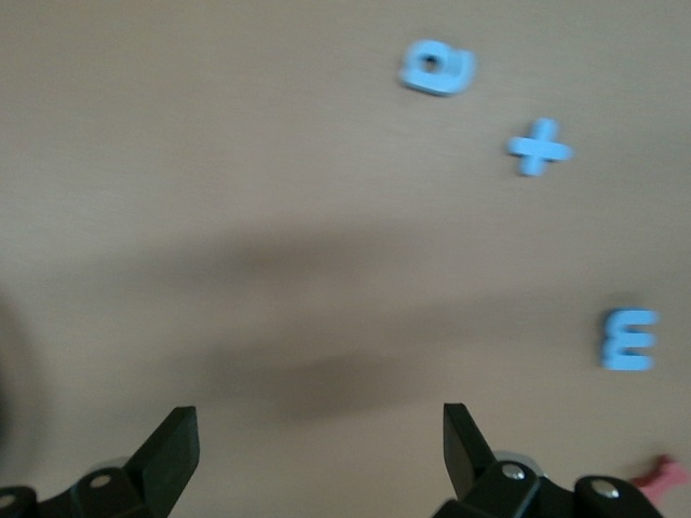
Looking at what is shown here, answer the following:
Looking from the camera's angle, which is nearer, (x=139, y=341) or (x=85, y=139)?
(x=85, y=139)

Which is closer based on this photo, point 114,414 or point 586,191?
point 586,191

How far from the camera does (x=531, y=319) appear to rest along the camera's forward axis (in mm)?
248

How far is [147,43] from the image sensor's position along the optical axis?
0.227 meters

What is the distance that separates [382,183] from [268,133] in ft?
0.230

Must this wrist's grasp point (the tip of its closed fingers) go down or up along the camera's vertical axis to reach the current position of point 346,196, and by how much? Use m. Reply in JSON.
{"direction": "up", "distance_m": 0.096}

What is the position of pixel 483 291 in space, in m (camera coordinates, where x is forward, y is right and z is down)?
(0.246, 0.080, 0.018)

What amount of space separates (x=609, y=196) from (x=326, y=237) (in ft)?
0.531

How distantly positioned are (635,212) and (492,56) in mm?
119

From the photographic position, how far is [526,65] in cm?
22.3

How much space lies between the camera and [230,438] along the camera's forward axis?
26.7 cm

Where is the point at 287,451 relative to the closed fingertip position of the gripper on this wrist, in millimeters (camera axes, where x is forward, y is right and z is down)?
(104, -28, 63)

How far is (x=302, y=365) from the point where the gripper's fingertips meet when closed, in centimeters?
9.5

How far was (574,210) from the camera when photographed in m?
0.236

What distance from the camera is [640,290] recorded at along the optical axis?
0.796 ft

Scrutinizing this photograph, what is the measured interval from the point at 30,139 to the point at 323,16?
0.181 m

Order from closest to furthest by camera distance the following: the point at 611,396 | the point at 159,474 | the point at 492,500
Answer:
1. the point at 492,500
2. the point at 159,474
3. the point at 611,396

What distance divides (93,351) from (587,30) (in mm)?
341

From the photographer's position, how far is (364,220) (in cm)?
24.1

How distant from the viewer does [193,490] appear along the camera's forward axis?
27.5cm

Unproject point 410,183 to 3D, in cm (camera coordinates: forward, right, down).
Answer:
(23.6, 3.6, -4.3)

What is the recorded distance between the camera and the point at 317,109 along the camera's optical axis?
0.231m

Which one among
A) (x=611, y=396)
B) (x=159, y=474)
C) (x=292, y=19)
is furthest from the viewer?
(x=611, y=396)

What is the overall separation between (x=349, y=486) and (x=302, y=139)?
220mm

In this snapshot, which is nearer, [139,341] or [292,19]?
[292,19]

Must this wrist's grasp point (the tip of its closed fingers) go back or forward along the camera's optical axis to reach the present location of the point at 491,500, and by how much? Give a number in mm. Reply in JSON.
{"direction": "back", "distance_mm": 70}

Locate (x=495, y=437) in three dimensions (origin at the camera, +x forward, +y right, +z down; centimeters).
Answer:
(26.1, 9.3, 11.1)
